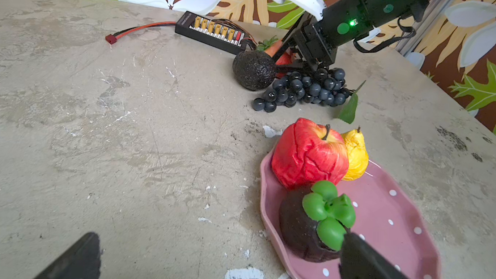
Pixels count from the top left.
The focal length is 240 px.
To centre the pink dotted fruit bowl at [389, 224], which direction would be productive to pan, right or left?
(A) right (B) left
-> A
To place a caption next to the avocado inside the gap between the avocado and the gripper, should it sit to the left or right of the avocado?
(A) right (B) left
-> B
Ignoring the half of the frame that the part of the pink dotted fruit bowl at [389, 224] is in, which half remains to look at, left or right?
(A) left (B) right
-> A
If this photo were converted to a disparity image with closer points shown lighter, which would be darker, the avocado or the red apple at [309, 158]?
(A) the red apple (B) the avocado
-> B
If the image is revealed gradually from the bottom up, which of the avocado or the red apple appears last?
(A) the avocado (B) the red apple
-> A
